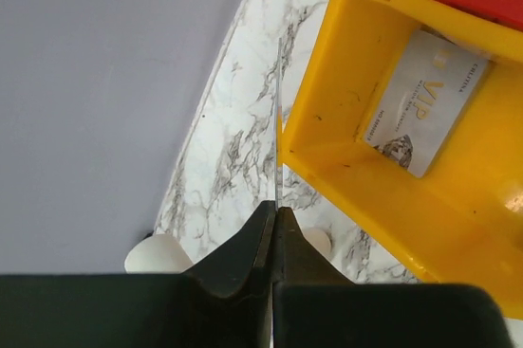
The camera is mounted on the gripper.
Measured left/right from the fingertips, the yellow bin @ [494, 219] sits 5.3in right.
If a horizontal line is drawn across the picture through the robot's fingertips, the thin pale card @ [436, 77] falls above it.
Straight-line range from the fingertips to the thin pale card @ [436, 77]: 6.1in.
